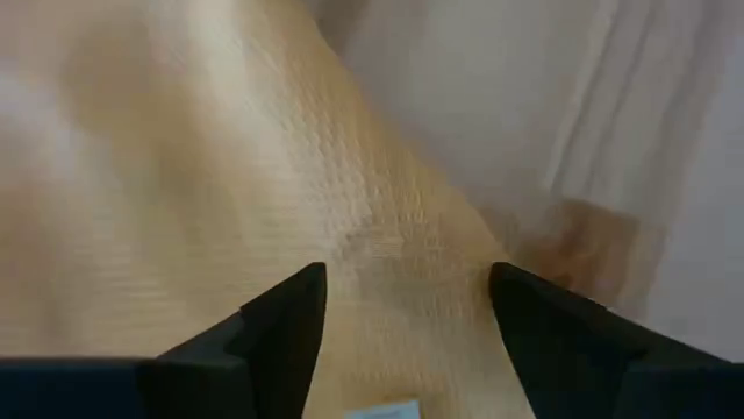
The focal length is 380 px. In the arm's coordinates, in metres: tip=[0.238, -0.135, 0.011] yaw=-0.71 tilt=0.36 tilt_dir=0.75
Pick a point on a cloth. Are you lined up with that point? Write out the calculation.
Cloth: pixel (234, 198)
Where the gripper would land: (406, 274)
Gap right in the picture ≈ -0.057 m
Gap up in the picture ≈ 0.025 m
Picture right, in the arm's axes = (cos(yaw), sin(yaw)) = (cos(-0.71), sin(-0.71)) = (0.758, -0.652)
Picture up, in the arm's axes = (-sin(yaw), cos(yaw)) = (0.652, 0.758)
Move = gap right × picture right + gap up × picture up = -0.057 × (0.758, -0.652) + 0.025 × (0.652, 0.758) = (-0.027, 0.056) m
Goal = tip + move = (0.238, -0.135) + (-0.027, 0.056) = (0.211, -0.079) m
Distance to move = √((-0.027)² + 0.056²) = 0.062 m
Lined up (within 0.02 m)? 0.062 ≥ 0.02, so no
